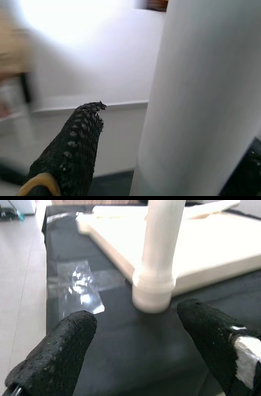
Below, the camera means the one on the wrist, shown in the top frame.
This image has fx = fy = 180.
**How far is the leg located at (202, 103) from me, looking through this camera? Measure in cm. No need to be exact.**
4 centimetres

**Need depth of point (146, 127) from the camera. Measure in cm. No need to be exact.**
6 centimetres

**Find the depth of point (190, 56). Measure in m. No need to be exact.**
0.04 metres

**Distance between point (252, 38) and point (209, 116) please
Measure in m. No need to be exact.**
0.02 metres

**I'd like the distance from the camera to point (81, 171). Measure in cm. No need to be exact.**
6 centimetres

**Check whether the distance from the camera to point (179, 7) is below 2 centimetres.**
no

